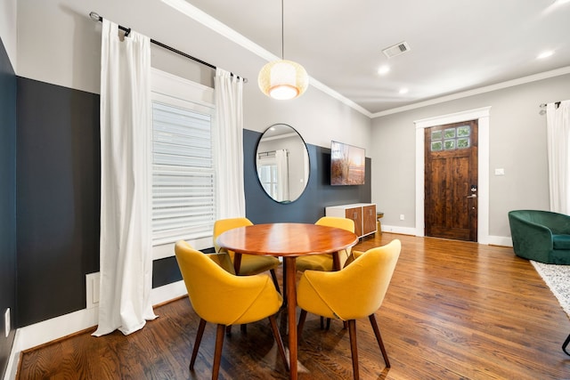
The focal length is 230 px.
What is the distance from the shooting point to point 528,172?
3906 mm

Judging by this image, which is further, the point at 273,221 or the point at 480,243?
the point at 480,243

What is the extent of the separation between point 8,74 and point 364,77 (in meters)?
4.14

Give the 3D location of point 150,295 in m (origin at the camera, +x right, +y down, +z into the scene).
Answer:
(-1.16, 0.91, 1.94)

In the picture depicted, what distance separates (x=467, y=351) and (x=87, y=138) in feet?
10.4

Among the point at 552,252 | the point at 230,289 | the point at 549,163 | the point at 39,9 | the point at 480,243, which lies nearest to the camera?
the point at 230,289

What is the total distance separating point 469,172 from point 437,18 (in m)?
3.18

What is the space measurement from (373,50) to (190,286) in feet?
11.6

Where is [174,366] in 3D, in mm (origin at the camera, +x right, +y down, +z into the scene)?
(-691, 1100, 1411)

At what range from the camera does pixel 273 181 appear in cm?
321

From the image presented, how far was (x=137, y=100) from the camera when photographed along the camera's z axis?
1.89m

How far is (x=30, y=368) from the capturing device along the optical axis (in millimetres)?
1392

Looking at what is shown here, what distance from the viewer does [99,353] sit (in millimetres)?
1528

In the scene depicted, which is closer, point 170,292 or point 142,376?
point 142,376

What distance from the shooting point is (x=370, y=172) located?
581 cm

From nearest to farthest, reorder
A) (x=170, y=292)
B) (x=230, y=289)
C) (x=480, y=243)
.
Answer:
1. (x=230, y=289)
2. (x=170, y=292)
3. (x=480, y=243)

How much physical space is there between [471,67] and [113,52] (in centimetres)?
470

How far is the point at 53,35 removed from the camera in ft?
5.38

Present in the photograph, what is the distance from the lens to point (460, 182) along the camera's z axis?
4.58m

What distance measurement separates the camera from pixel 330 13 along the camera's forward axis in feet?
7.97

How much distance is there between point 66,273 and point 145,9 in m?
2.33

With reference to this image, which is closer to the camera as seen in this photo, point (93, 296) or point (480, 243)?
point (93, 296)

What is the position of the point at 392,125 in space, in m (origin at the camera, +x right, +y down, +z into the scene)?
(2.60, -1.55, 5.48)
